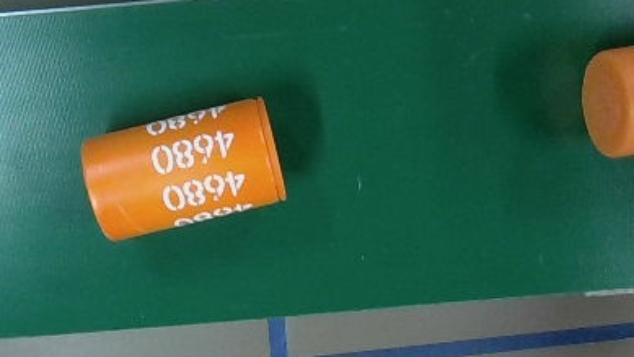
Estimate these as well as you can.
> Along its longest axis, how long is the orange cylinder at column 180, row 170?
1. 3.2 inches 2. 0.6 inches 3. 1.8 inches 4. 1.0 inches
1.
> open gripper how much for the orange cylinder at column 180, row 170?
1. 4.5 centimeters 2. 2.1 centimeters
1.
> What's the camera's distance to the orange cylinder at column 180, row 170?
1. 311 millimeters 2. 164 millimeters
1.
